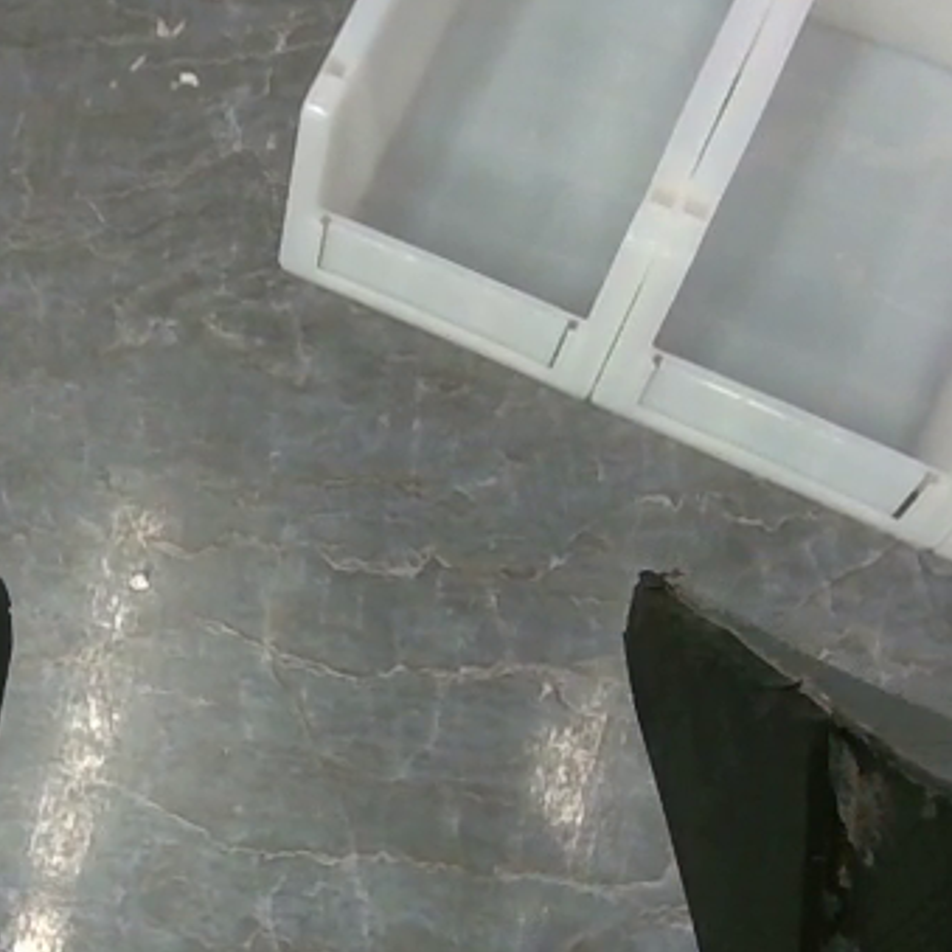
Operator: Which direction, right or left, would a robot push the white divided tray at (793, 124) to get it to the white bin at (523, 82)?
Robot: Left.
Operator: Would the fingertips stop short of being level with the white divided tray at (793, 124) if the gripper moved 40 centimetres the way it points?
Robot: No.
Operator: In the direction the gripper is pointing, would moving 65 centimetres leave the fingertips short of the white bin at (523, 82)?
Robot: No.
